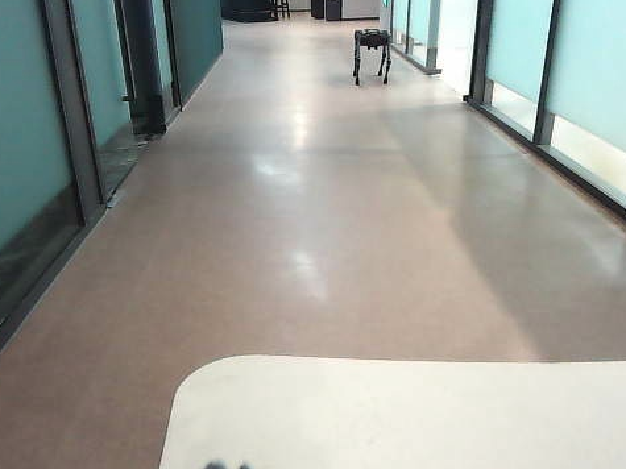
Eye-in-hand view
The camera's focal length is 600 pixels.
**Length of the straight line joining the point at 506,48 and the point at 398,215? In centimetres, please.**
Close to 153.1 centimetres.

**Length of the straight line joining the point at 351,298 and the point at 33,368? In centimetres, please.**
Close to 101.7 centimetres.

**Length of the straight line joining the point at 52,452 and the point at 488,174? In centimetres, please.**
Close to 247.6 centimetres.

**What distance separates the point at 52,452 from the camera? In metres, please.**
Its depth is about 1.410 metres.

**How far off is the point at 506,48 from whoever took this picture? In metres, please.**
Looks like 3.580 metres.

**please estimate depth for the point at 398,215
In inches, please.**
105.8 inches, roughly.

